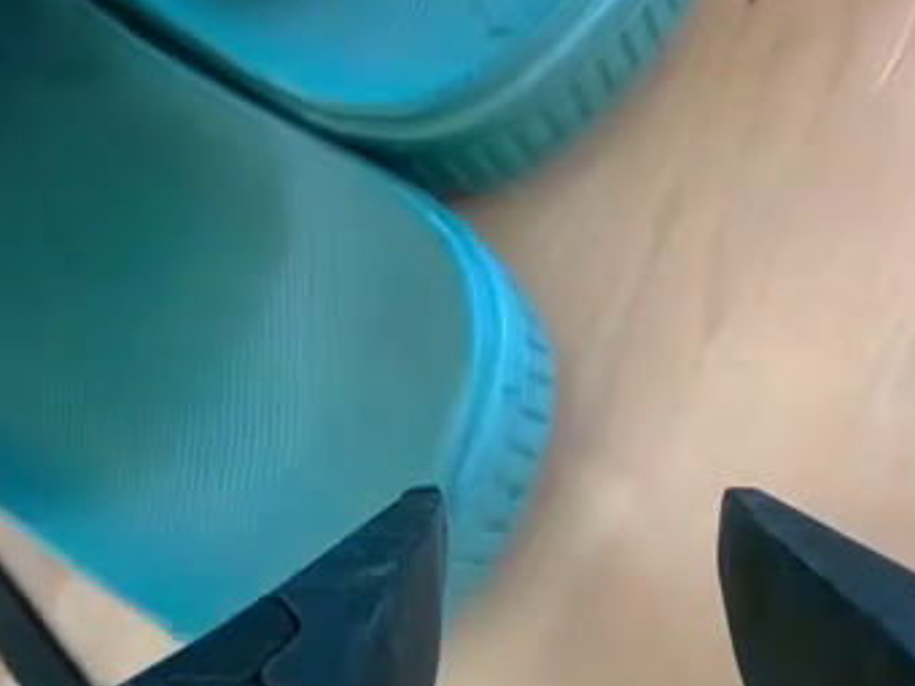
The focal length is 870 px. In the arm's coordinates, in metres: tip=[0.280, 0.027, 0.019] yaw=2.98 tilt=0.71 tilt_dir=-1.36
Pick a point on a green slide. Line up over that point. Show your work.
Green slide: pixel (98, 291)
Spot straight below the gripper: (600, 552)
Offset right in the picture ≈ -0.094 m
Offset up in the picture ≈ 0.052 m
Picture right, in the arm's axes = (cos(yaw), sin(yaw)) = (cos(2.98), sin(2.98)) = (-0.987, 0.161)
Picture up, in the arm's axes = (-sin(yaw), cos(yaw)) = (-0.161, -0.987)
Move = offset right × picture right + offset up × picture up = -0.094 × (-0.987, 0.161) + 0.052 × (-0.161, -0.987) = (0.084, -0.066) m
New position = tip + move = (0.280, 0.027) + (0.084, -0.066) = (0.364, -0.039) m
Distance to move = √(0.084² + (-0.066)²) = 0.107 m
Lined up to begin with (within 0.02 m)? 0.107 ≥ 0.02, so no
